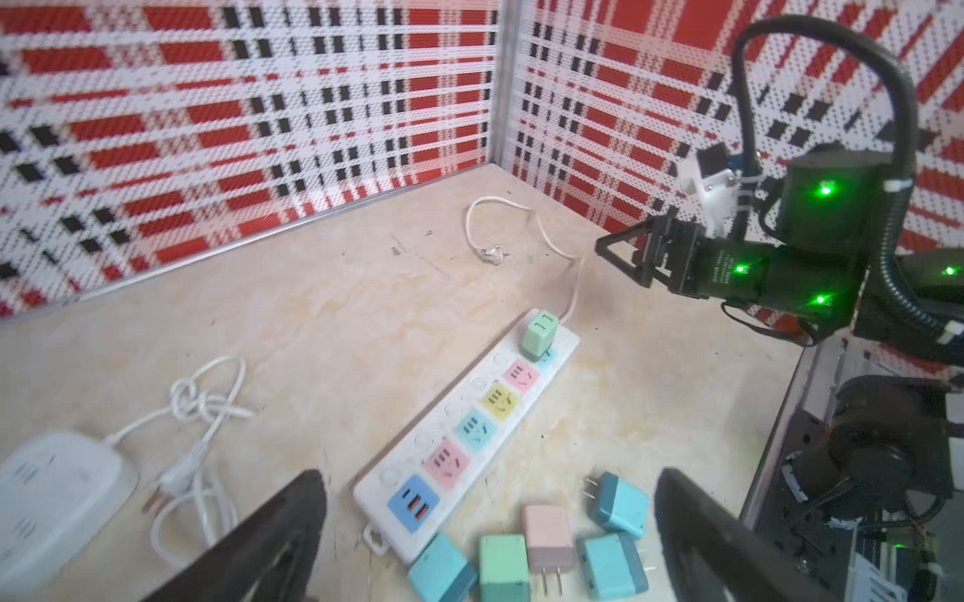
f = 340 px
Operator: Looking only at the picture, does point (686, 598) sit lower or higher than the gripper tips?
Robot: Lower.
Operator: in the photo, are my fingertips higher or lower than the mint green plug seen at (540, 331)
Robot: Lower.
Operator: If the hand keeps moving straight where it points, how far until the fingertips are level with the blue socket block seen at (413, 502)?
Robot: 12.7 cm.
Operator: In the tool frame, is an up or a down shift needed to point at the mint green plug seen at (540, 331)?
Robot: Down.
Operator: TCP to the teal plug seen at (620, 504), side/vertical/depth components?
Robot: Right by 12.6 cm / down by 22.0 cm / forward by 14.0 cm.
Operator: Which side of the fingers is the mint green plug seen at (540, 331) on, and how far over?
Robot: Right by 6.1 cm.
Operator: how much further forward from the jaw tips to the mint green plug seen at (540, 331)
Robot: 26.7 cm.
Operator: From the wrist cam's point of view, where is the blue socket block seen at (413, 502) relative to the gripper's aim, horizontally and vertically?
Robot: Left by 6.5 cm / down by 19.8 cm.
